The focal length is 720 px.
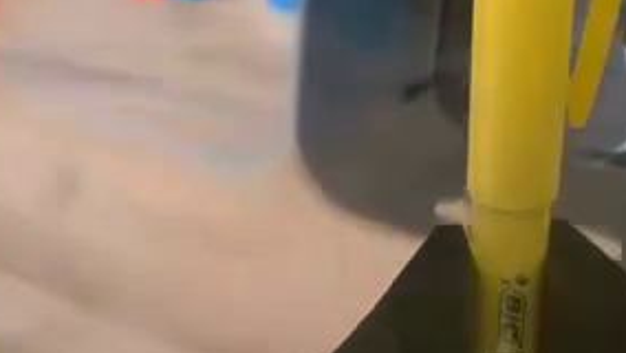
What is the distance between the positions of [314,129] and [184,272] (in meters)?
0.19

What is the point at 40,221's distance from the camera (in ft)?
1.46

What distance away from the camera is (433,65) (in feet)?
0.91

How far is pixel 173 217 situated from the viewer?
15.07 inches

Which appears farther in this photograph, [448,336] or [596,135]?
[596,135]

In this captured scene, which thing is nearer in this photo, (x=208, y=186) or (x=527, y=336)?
(x=527, y=336)

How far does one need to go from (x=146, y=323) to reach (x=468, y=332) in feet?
1.19

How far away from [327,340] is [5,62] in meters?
0.24

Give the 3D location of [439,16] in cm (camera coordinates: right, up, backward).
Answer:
(5.0, 6.2, -27.1)

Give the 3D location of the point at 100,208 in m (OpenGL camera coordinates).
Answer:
(-0.113, -0.017, -0.412)

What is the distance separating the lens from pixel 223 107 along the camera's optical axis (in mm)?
346

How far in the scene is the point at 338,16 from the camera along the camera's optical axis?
0.728 ft

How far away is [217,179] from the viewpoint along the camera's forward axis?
0.36 metres

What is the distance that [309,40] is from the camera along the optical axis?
0.698 feet

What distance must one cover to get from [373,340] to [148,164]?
0.33 meters

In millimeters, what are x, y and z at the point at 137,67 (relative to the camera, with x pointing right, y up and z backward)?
(-85, 55, -370)

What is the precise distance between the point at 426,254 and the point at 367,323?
0.02 metres

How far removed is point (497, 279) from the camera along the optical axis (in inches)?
3.50

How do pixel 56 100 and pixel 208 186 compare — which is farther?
pixel 56 100

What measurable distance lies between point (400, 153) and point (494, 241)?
0.510ft

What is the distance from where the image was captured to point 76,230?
42.8 centimetres

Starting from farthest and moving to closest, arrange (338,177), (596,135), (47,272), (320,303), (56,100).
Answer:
(47,272) > (56,100) > (320,303) > (596,135) > (338,177)

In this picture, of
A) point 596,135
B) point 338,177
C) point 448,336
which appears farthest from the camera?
point 596,135
